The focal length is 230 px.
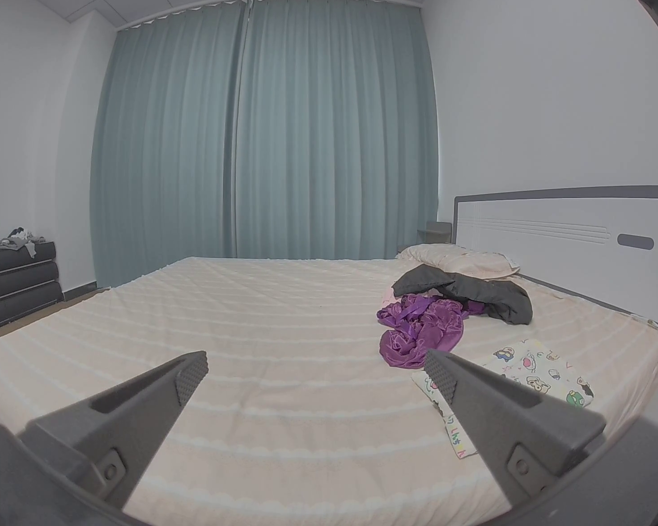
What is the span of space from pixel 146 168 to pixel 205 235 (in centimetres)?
84.2

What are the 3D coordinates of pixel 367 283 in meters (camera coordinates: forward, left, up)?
(1.050, -0.172, -0.094)

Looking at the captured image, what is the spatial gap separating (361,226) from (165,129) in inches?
74.57

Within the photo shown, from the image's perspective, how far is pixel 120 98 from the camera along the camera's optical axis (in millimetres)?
1389

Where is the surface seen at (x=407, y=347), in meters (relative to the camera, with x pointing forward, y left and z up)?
(0.495, -0.174, -0.189)

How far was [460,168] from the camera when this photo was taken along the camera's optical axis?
151.2 cm

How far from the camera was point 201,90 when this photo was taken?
4.858ft

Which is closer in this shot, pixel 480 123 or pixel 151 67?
pixel 480 123

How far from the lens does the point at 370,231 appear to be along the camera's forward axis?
1.852 meters

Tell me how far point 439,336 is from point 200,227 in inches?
72.13

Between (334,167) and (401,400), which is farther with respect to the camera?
(334,167)

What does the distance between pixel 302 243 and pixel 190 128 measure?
54.20 inches

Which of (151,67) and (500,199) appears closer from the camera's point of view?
(500,199)

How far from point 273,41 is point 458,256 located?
2.238m

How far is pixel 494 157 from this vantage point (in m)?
1.160

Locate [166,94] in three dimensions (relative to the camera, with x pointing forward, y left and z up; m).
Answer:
(1.448, 1.443, 1.474)

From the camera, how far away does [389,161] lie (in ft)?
5.826

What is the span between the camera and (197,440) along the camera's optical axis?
0.255m

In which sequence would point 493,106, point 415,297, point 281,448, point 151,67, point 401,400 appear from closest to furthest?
point 281,448 → point 401,400 → point 415,297 → point 493,106 → point 151,67

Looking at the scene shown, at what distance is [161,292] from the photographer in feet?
2.682

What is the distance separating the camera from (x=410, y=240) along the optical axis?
1.997 metres

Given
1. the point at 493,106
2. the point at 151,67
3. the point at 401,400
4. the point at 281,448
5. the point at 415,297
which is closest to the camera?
the point at 281,448

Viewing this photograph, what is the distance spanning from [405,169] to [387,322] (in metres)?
1.592
